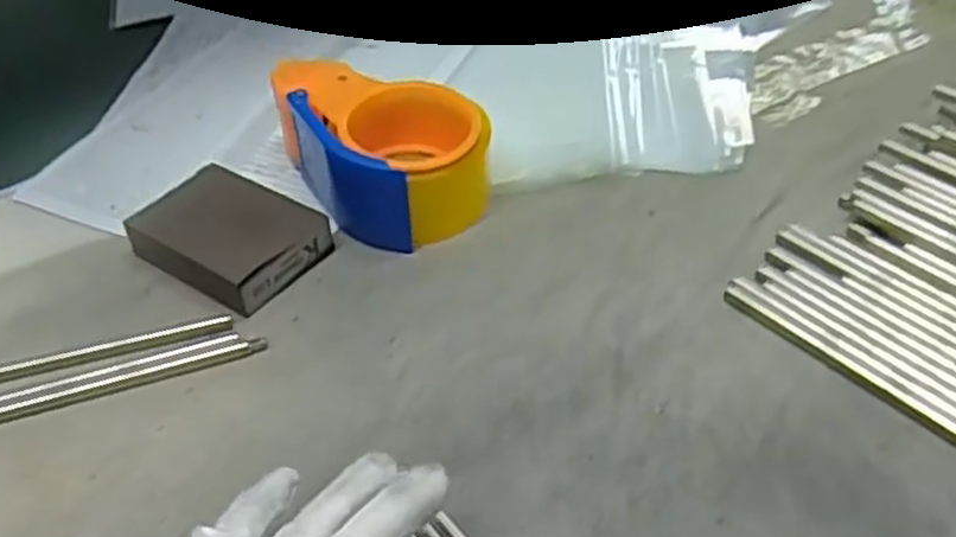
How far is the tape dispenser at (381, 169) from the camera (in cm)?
50.4
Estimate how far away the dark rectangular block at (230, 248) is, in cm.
48.6
